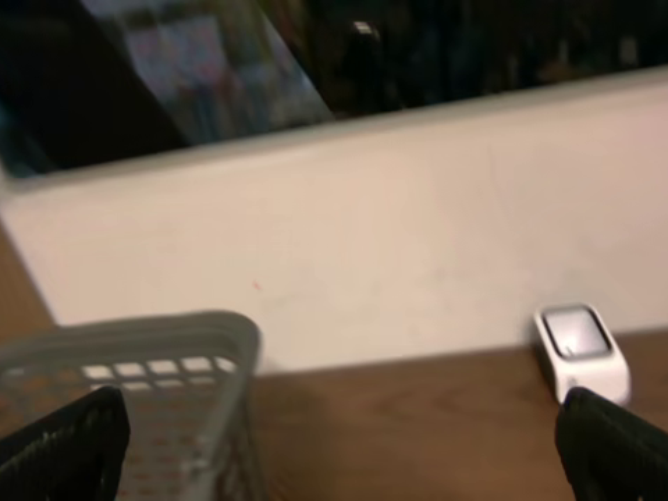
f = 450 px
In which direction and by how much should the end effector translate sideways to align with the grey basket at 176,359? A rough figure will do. Estimate: 15 cm to the left.
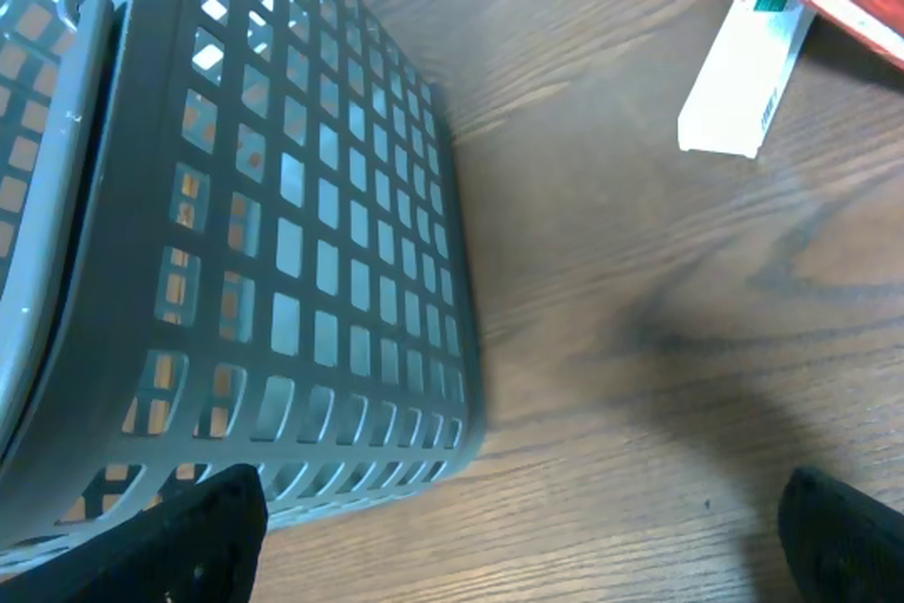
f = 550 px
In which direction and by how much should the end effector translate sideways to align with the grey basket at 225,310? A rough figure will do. Estimate: 10 cm to the left.
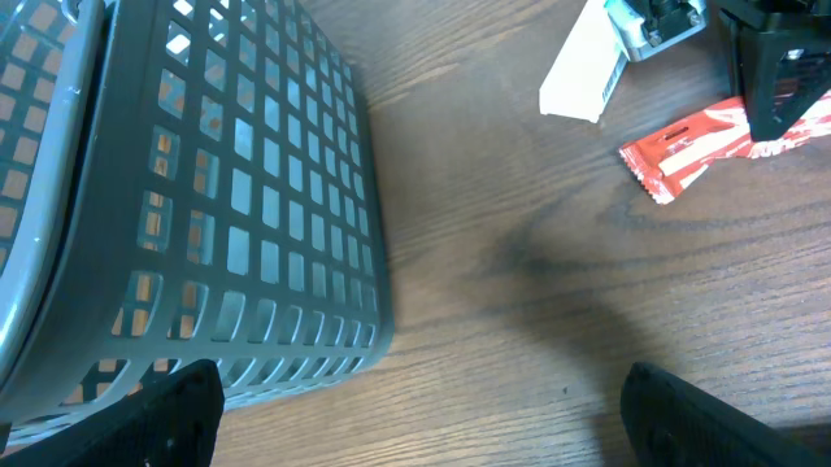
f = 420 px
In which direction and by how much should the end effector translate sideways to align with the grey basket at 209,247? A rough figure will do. Estimate: 10 cm to the left.
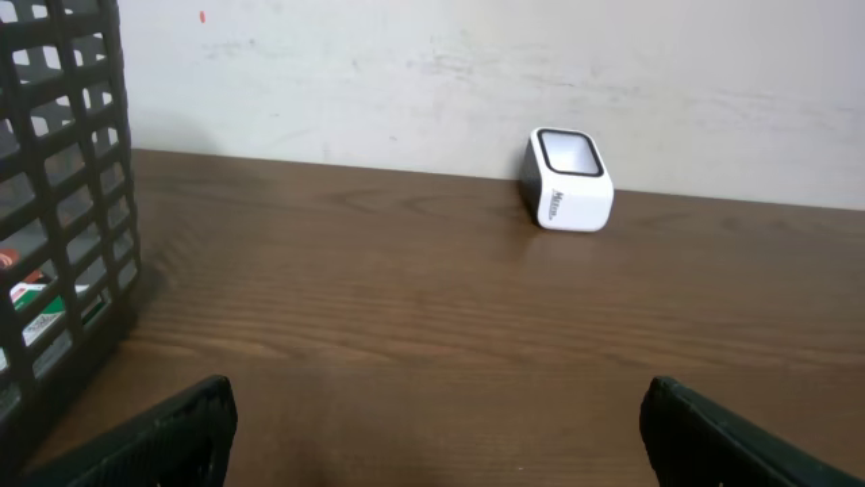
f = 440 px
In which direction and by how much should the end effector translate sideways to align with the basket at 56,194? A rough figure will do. Estimate: 18 cm to the left.
